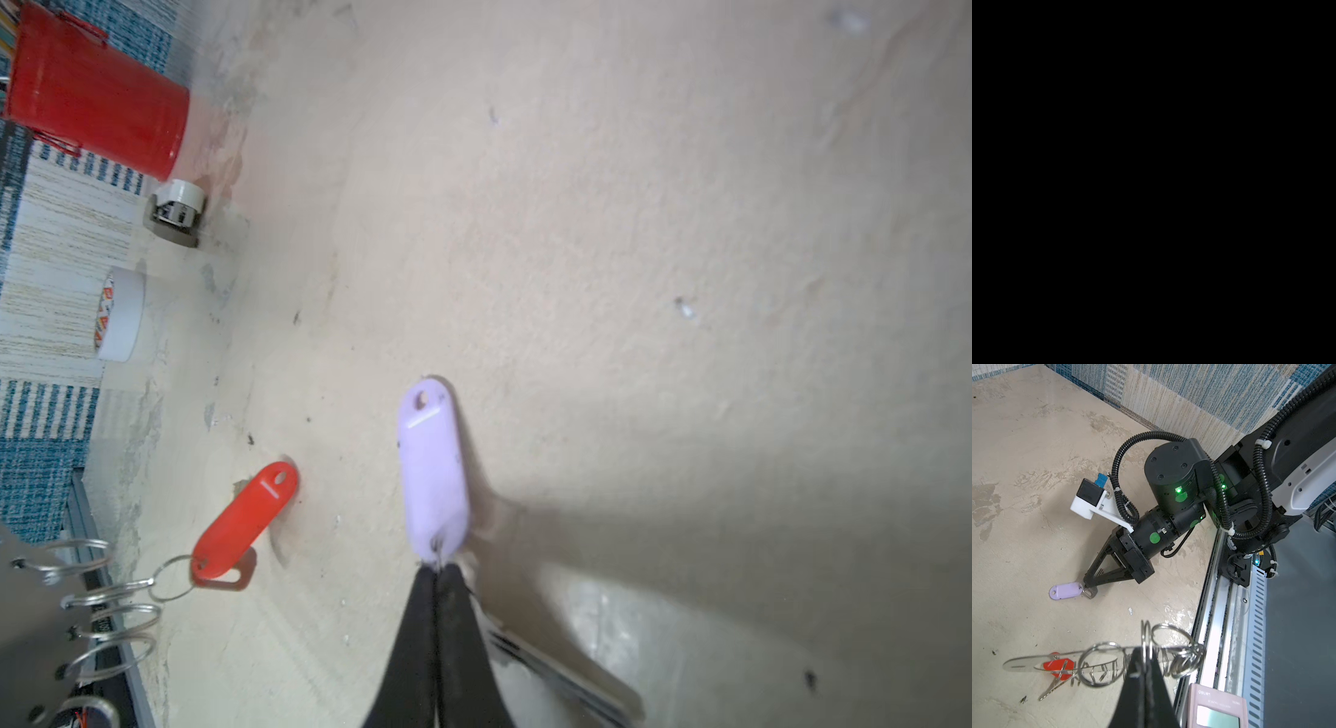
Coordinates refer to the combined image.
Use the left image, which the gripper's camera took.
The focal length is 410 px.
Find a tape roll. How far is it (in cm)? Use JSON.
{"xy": [120, 316], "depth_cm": 39.9}
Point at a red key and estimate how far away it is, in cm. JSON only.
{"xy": [245, 520], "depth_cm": 16.5}
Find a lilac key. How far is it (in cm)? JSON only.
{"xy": [432, 466], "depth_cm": 11.9}
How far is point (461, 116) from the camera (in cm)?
13.6
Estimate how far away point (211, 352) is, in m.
0.265
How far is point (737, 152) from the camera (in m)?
0.082
